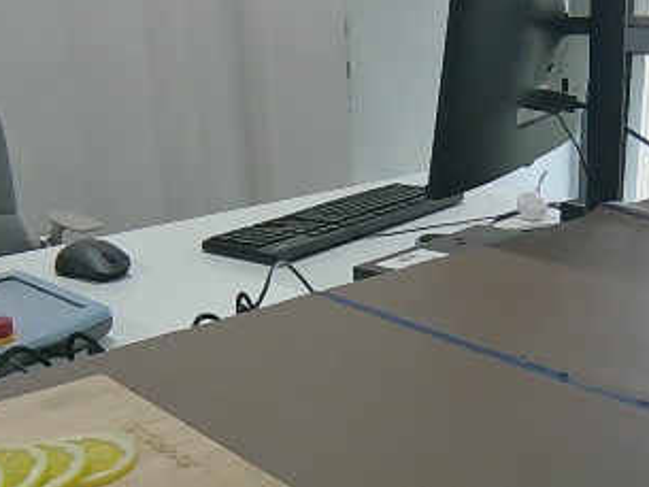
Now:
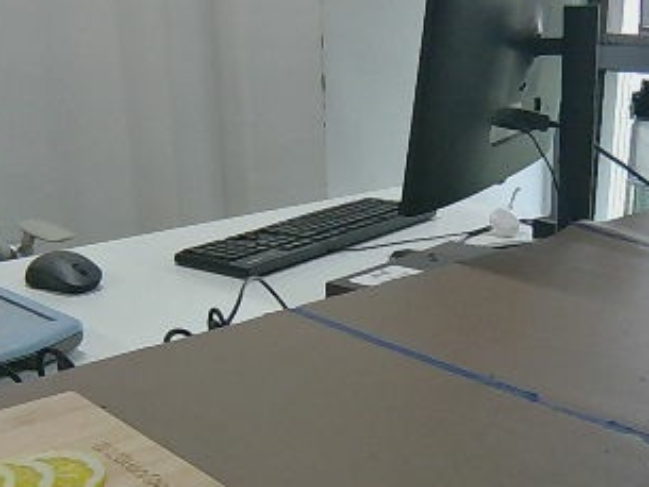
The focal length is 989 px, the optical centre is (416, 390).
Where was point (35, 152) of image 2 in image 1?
[63, 143]
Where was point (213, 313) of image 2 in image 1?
[241, 298]
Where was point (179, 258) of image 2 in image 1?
[207, 245]
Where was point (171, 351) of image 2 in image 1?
[199, 335]
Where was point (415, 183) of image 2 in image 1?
[441, 167]
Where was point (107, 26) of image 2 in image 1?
[133, 17]
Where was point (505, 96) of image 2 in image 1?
[532, 78]
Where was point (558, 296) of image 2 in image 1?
[588, 277]
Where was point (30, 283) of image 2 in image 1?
[60, 272]
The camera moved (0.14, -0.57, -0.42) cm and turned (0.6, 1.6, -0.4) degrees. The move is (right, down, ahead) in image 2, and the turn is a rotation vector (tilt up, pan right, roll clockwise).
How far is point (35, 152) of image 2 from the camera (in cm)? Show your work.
In image 1: (63, 143)
Lens distortion: small
Corrected for the turn = (63, 143) rotated by (-0.6, -1.6, 0.4) degrees = (34, 149)
Disparity in y = 149 - 152 = -3 px, too small to triangulate
Depth ≈ 260.8 cm
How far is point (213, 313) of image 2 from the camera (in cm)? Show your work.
In image 1: (241, 298)
Lens distortion: small
Corrected for the turn = (241, 298) rotated by (-0.6, -1.6, 0.4) degrees = (213, 307)
Disparity in y = 307 - 313 = -6 px, too small to triangulate
Depth ≈ 91.8 cm
